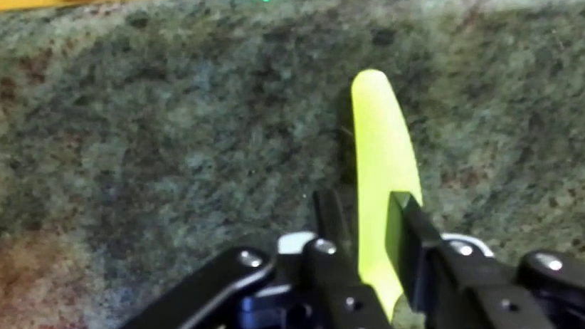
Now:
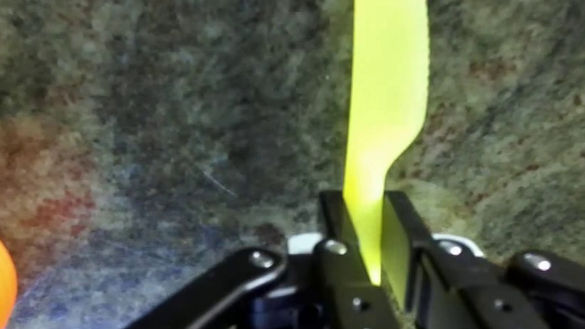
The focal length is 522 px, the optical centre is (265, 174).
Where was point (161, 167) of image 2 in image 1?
[151, 289]
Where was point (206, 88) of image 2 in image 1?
[189, 213]
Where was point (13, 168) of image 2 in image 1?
[10, 297]
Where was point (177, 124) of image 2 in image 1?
[164, 247]
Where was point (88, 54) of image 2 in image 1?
[79, 189]
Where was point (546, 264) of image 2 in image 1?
on the gripper
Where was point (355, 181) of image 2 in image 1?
hidden
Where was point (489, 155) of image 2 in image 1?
hidden
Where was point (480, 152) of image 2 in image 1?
hidden
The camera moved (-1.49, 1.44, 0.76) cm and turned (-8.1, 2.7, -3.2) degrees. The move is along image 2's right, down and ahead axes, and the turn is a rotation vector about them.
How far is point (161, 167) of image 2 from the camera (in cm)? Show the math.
In image 1: (151, 289)
Lens distortion: small
Without the rotation = (151, 289) rotated by (8.1, -2.7, 3.2) degrees = (123, 207)
Disparity in y = 207 - 167 = 40 px
Pixels from centre = 207 - 174 = 33 px
Depth = (focal length * move down - pixels from centre * move ahead) / disparity = (522 * 1.44 - 33 * 0.76) / 40 = (751.68 - 25.08) / 40 = 726.6 / 40 = 18.2 cm
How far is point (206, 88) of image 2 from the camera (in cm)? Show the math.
In image 1: (189, 213)
Lens distortion: small
Without the rotation = (189, 213) rotated by (8.1, -2.7, 3.2) degrees = (164, 134)
Disparity in y = 134 - 88 = 46 px
Pixels from centre = 134 - 174 = -40 px
Depth = (focal length * move down - pixels from centre * move ahead) / disparity = (522 * 1.44 - (-40) * 0.76) / 46 = (751.68 - (-30.4)) / 46 = 782.08 / 46 = 17.0 cm
